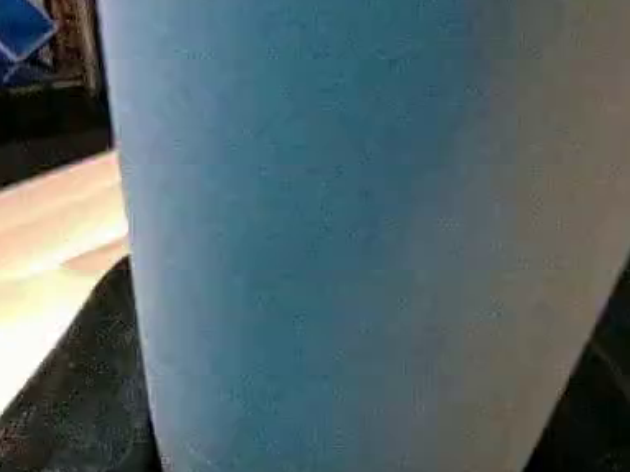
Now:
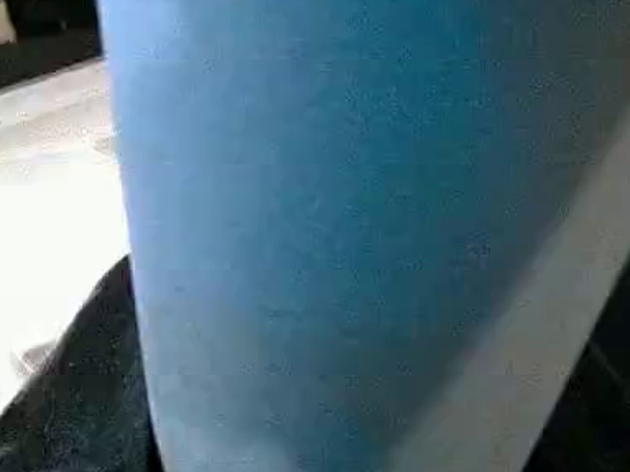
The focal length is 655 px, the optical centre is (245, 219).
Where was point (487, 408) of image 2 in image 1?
on the gripper
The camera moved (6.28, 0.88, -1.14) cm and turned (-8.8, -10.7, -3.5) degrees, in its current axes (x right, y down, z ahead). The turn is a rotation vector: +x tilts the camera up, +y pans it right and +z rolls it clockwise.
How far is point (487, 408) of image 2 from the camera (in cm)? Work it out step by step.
Same point in image 1: it moves with the camera, so can't triangulate
Estimated depth ≈ 6.0 cm
